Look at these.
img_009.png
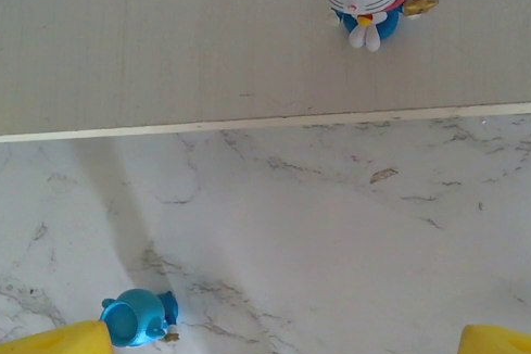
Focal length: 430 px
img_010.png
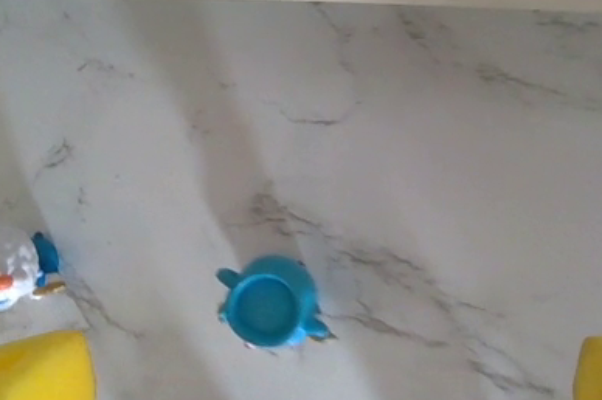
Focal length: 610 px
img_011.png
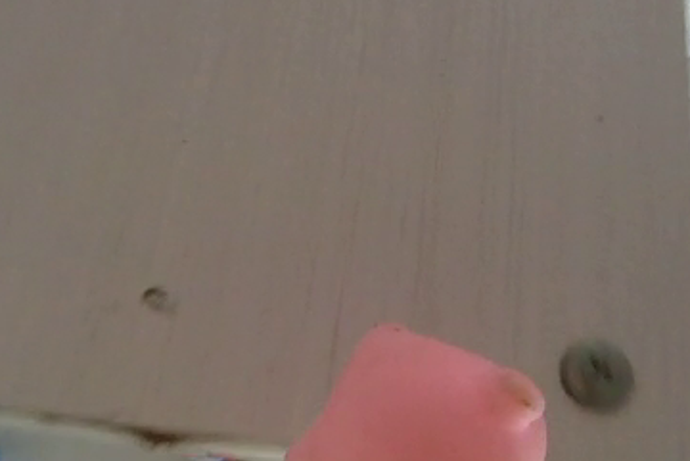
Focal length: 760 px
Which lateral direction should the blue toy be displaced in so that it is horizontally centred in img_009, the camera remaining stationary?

Right.

